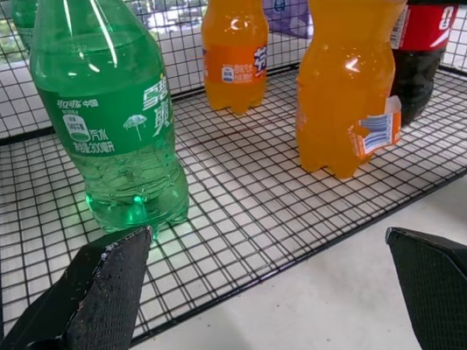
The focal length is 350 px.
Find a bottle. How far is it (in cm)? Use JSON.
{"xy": [97, 69], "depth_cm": 15.5}
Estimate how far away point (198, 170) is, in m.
0.28
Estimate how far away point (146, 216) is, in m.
0.21
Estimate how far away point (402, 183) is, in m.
0.25
